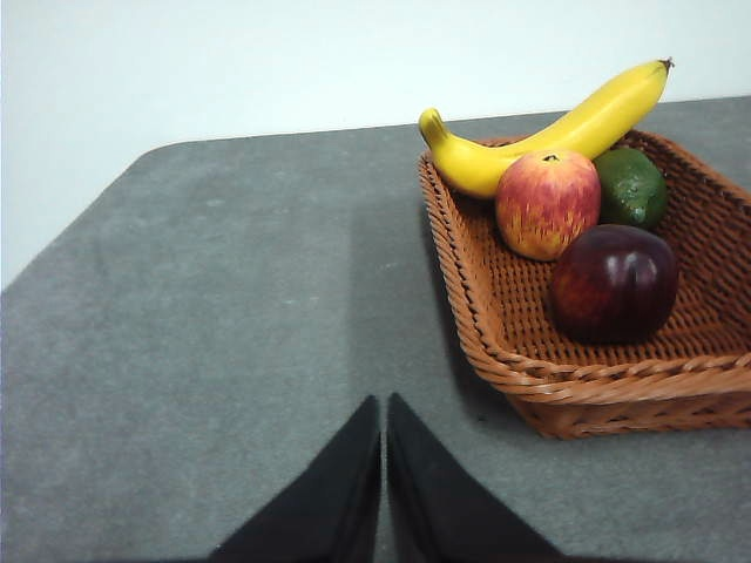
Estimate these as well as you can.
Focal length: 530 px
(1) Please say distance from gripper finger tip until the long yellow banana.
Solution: 0.343m
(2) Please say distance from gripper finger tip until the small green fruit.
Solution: 0.305m
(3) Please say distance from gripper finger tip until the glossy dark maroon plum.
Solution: 0.180m
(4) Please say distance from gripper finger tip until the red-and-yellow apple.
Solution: 0.252m
